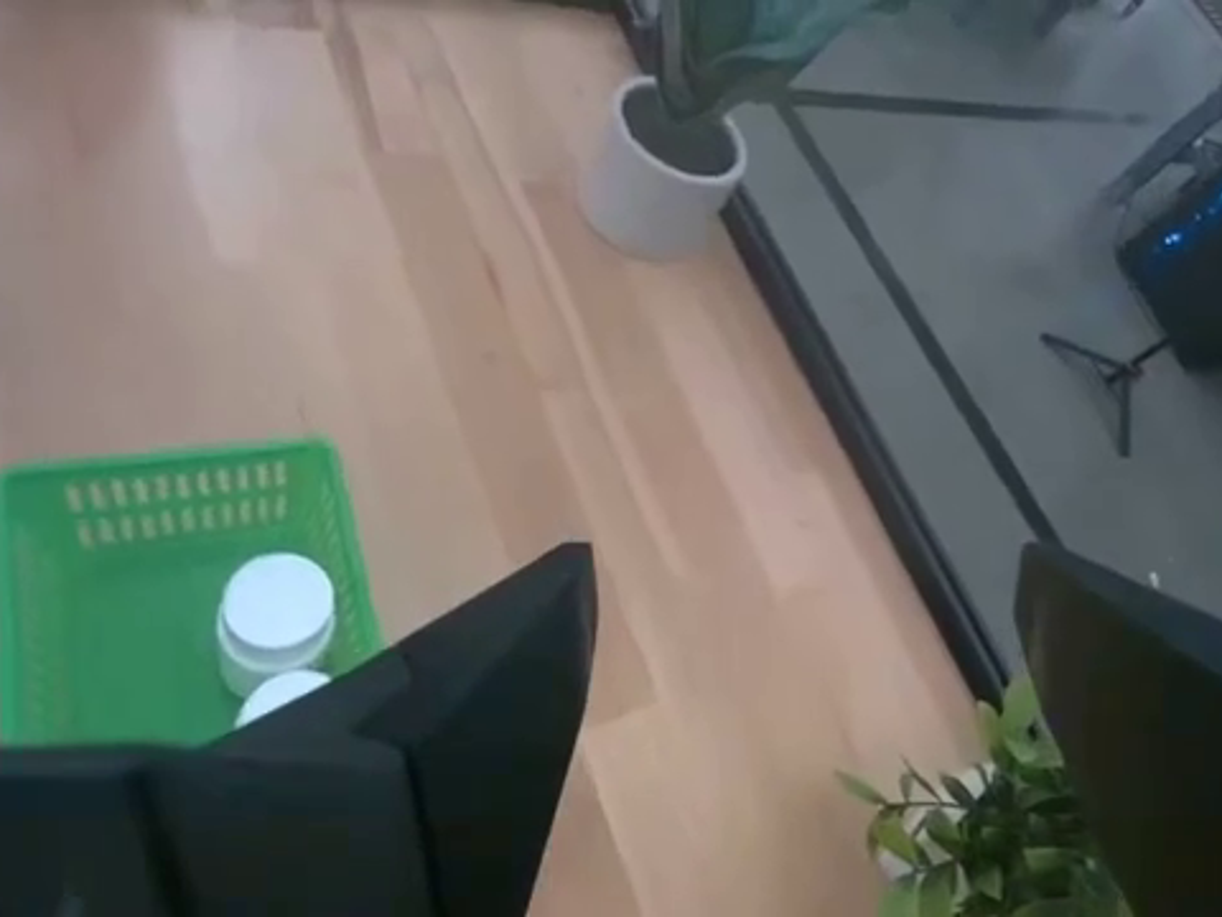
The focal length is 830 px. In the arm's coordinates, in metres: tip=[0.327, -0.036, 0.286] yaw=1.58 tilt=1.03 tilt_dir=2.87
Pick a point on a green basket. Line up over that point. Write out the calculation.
Green basket: at (123, 533)
Where the gripper would land: (436, 889)
Error right in the picture ≈ -0.153 m
Error up in the picture ≈ 0.121 m
Picture right, in the arm's axes = (cos(yaw), sin(yaw)) = (cos(1.58), sin(1.58)) = (-0.009, 1.000)
Picture up, in the arm's axes = (-sin(yaw), cos(yaw)) = (-1.000, -0.009)
Move = error right × picture right + error up × picture up = -0.153 × (-0.009, 1.000) + 0.121 × (-1.000, -0.009) = (-0.120, -0.154) m
New position = tip + move = (0.327, -0.036) + (-0.120, -0.154) = (0.207, -0.190) m
Distance to move = √((-0.120)² + (-0.154)²) = 0.195 m
Already lined up (within 0.02 m)? 0.195 ≥ 0.02, so no
